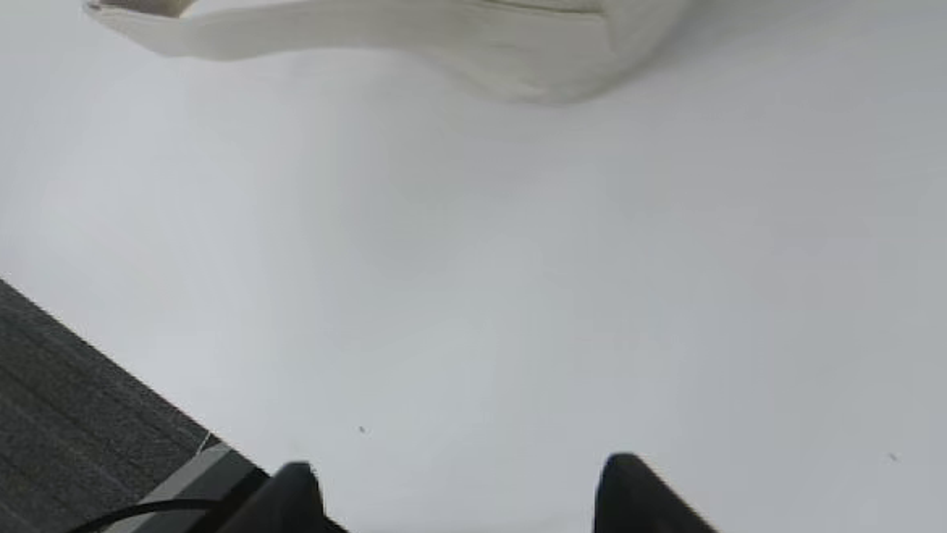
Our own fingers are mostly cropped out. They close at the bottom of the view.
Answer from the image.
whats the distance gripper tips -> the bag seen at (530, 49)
177 millimetres
